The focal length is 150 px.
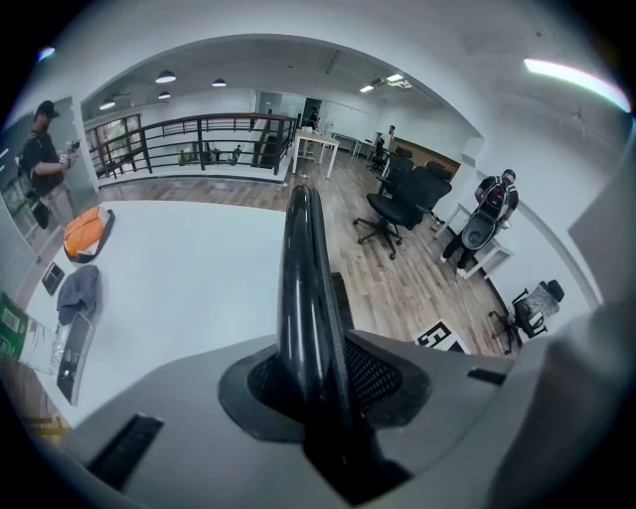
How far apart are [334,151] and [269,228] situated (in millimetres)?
2948

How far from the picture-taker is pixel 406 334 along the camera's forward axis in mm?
1028

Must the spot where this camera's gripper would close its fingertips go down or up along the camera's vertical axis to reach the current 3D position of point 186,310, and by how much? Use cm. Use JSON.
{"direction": "down", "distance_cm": 4.5}

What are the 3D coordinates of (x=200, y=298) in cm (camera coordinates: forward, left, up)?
(22.6, 21.8, -7.9)

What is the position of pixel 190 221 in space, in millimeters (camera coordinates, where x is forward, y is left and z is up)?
(335, 359, 96)

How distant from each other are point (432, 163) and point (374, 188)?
1966mm

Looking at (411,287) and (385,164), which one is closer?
(411,287)

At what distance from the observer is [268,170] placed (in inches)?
96.50

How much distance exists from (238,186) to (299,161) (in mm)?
2207

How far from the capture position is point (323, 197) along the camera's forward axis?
2301mm

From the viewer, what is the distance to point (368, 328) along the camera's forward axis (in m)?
1.02

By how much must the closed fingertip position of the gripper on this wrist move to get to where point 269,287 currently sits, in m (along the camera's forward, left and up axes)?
(0.168, 0.104, -0.009)

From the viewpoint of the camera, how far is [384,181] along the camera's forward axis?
5.043ft

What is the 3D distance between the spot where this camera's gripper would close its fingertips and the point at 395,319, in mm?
1261

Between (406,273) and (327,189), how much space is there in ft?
6.33

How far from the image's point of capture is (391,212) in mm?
1364

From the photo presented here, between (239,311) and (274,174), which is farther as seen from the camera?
(274,174)

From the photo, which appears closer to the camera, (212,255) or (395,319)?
(212,255)

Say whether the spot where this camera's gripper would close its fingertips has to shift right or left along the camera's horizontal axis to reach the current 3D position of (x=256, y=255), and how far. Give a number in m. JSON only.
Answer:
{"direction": "left", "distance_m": 0.145}

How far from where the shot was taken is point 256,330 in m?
0.23

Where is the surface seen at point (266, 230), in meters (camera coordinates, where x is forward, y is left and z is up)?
(0.373, 0.137, 0.066)

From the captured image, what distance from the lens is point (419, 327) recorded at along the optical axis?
1.08 m

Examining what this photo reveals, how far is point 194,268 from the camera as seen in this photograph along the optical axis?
9.98 inches

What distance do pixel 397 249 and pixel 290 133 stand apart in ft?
11.80

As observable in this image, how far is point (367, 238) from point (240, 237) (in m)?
1.49

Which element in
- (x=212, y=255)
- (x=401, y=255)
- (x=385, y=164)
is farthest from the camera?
(x=385, y=164)

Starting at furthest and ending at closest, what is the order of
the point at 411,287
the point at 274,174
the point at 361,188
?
the point at 361,188 > the point at 274,174 > the point at 411,287
